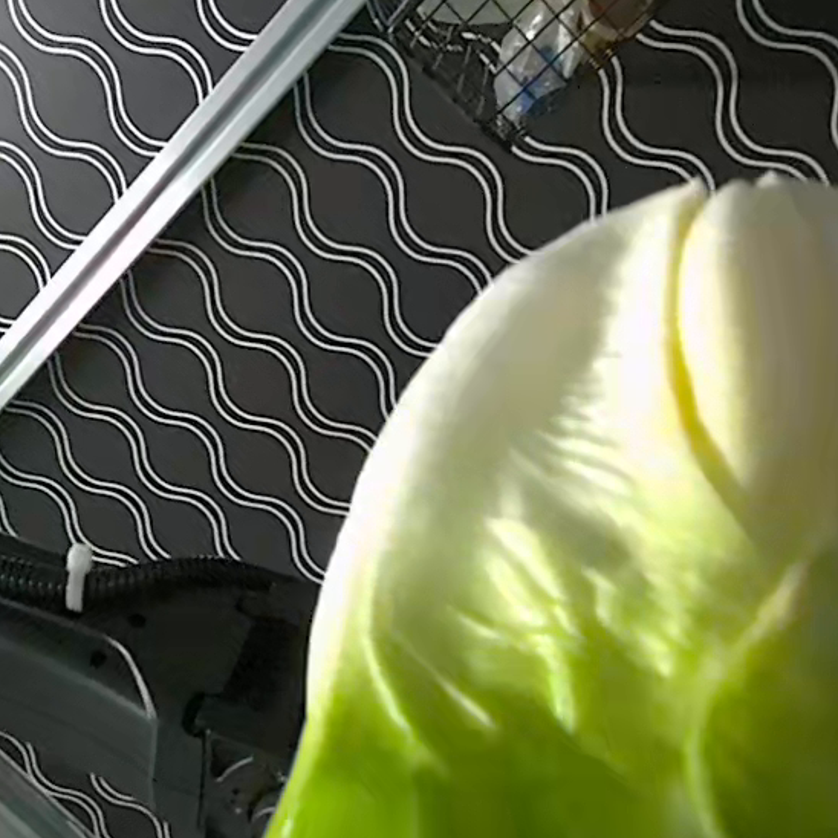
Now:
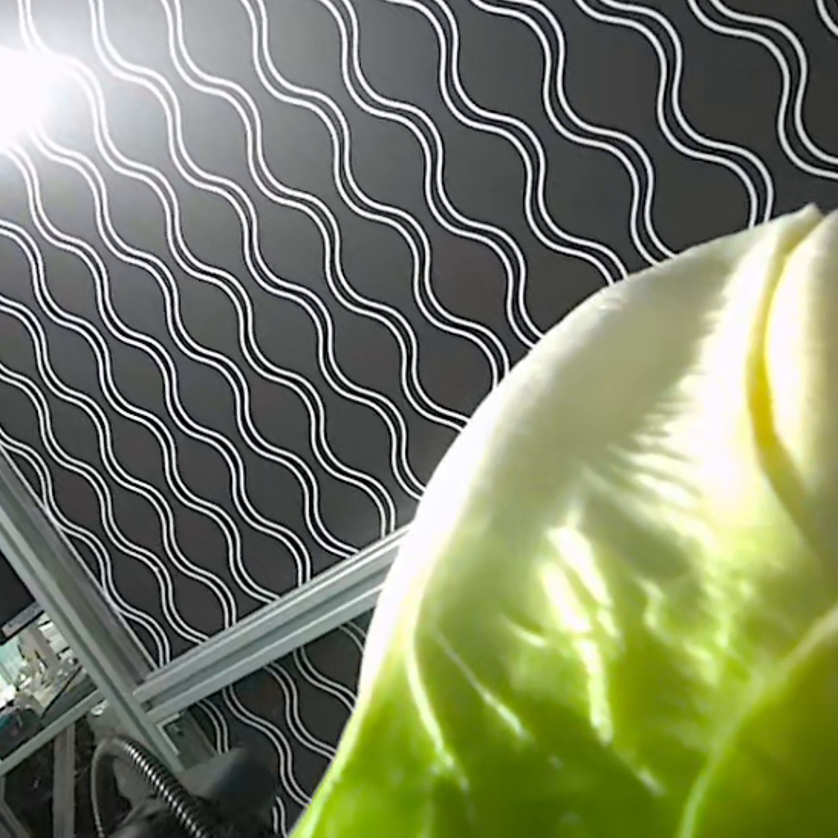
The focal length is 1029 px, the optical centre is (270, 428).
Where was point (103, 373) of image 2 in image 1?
out of view
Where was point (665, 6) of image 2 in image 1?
out of view
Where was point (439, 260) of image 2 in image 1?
out of view
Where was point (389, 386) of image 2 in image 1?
out of view
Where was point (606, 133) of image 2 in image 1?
out of view
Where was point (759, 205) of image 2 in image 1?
out of view
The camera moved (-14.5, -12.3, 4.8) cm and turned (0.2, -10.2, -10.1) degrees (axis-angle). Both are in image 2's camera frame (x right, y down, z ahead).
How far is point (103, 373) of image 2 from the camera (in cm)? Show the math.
Same point in image 1: out of view, so can't triangulate
Estimated depth ≈ 76.9 cm
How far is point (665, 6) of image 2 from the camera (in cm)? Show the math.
Same point in image 1: out of view, so can't triangulate
Estimated depth ≈ 50.9 cm
